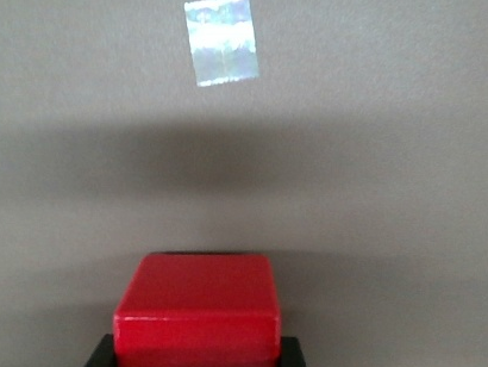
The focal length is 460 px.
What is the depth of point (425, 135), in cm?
17.5
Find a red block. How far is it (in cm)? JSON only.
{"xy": [196, 317], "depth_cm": 13.8}
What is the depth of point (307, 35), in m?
0.167
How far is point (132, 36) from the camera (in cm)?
16.6
